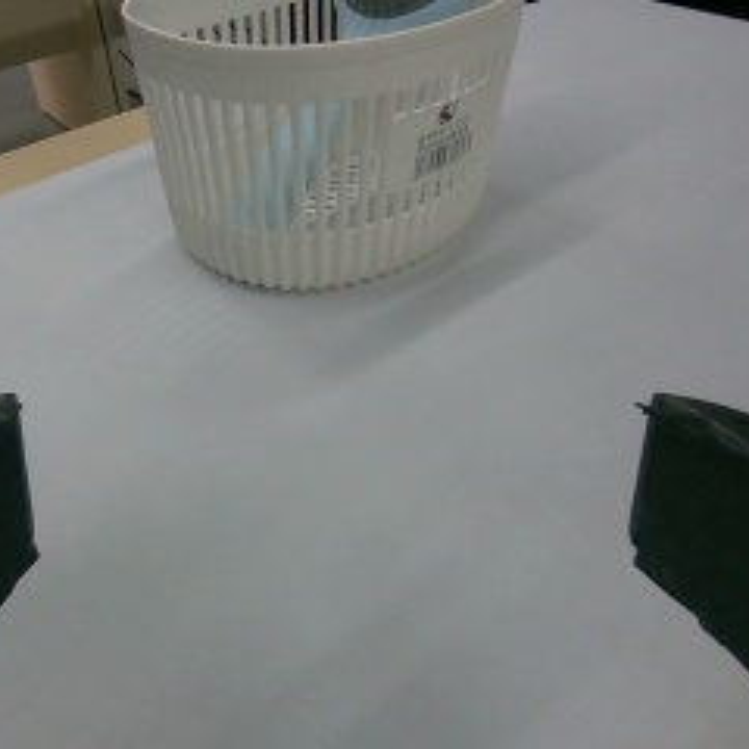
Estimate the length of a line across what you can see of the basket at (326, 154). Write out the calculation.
Actual size ≈ 13.3 cm
Edges: (154, 145), (491, 145)
Size in the image = 491 - 154 = 337 px
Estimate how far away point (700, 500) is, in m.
0.07
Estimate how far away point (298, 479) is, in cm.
22.1
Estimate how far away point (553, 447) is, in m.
0.23
